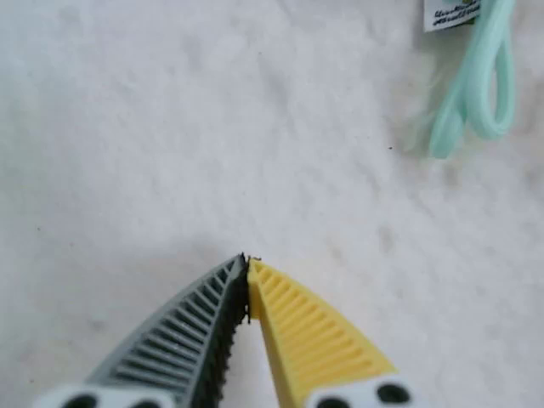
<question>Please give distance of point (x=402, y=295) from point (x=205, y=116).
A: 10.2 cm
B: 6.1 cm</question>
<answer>A</answer>
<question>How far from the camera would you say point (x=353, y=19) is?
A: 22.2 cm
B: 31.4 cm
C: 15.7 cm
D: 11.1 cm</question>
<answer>C</answer>
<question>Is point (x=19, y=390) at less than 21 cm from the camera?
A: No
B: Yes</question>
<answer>B</answer>
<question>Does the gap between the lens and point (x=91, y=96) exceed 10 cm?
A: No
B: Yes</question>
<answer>B</answer>
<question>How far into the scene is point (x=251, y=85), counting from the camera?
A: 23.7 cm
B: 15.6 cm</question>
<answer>B</answer>
